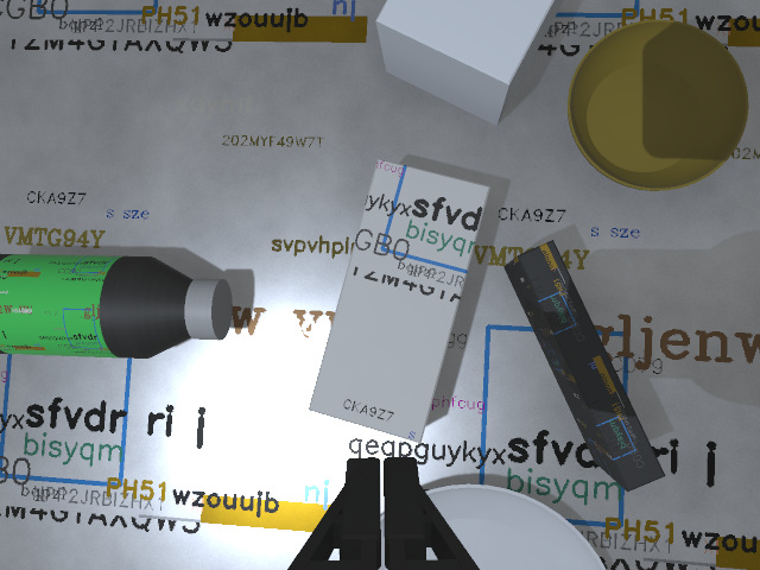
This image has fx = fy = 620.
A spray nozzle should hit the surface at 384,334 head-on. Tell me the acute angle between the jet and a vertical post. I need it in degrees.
0 degrees

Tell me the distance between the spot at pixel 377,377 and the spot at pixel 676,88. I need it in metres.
0.208 metres

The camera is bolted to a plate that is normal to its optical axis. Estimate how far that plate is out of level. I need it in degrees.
6 degrees

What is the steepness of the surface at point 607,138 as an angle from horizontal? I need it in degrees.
0 degrees

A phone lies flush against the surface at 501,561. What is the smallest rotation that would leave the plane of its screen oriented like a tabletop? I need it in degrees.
0 degrees

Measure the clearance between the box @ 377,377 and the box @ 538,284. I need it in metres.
0.018 metres

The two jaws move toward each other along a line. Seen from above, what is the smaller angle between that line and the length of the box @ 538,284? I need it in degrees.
67 degrees

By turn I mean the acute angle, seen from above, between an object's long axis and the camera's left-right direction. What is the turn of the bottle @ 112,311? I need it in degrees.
2 degrees

